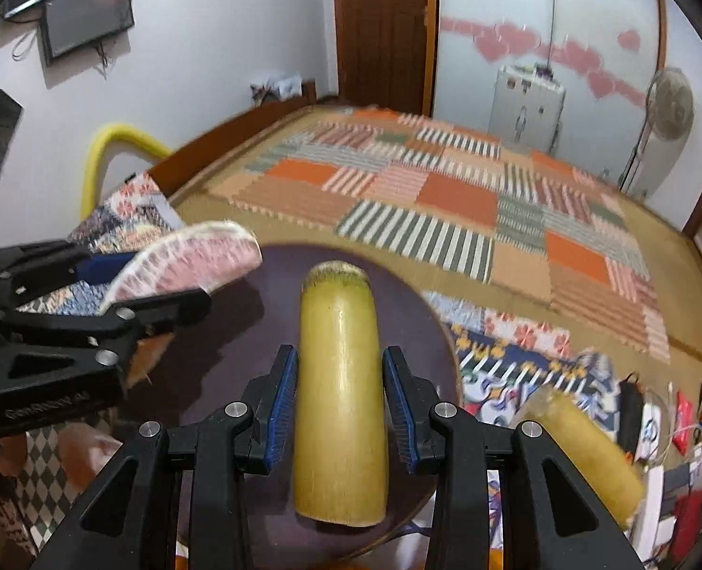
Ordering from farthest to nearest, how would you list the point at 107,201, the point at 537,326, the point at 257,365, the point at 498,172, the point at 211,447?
the point at 498,172 > the point at 107,201 > the point at 537,326 > the point at 257,365 > the point at 211,447

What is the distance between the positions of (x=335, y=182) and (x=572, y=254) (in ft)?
1.86

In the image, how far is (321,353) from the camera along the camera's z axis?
11.1 cm

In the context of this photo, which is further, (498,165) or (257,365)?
(498,165)

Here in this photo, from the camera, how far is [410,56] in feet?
5.97

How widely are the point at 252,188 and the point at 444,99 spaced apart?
155.0cm

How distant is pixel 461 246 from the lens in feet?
1.67

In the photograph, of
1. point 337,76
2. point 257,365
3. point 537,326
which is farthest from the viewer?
point 337,76

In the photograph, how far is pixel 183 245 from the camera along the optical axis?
5.50 inches

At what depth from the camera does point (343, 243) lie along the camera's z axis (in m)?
0.51

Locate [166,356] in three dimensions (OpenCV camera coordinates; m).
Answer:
(-0.113, 0.044, 0.150)

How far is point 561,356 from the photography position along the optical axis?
35.5 cm

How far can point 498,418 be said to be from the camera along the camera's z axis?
140 millimetres

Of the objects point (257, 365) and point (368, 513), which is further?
point (257, 365)

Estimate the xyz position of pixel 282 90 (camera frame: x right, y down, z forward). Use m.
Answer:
(-0.391, -1.152, 1.422)

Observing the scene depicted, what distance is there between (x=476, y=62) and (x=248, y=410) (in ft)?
6.50

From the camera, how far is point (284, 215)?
57.1 cm

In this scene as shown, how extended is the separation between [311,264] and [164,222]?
1.649 ft

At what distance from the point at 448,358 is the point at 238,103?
1.87 meters

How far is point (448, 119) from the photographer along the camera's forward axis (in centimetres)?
162.5

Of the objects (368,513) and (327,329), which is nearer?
(368,513)

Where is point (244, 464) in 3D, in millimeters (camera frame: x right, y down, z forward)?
(-27, 47, 63)

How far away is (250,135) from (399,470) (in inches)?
39.64
